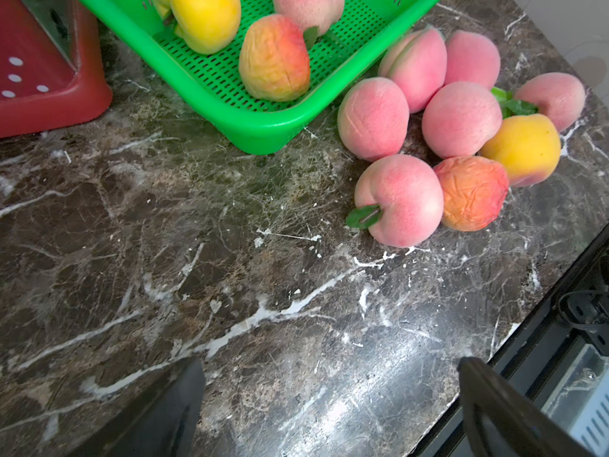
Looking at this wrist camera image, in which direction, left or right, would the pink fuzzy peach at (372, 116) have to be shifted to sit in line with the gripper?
Left.
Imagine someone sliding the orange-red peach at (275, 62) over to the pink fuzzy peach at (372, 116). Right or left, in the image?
Right.
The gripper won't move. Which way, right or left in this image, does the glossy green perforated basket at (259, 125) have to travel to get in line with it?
Right.
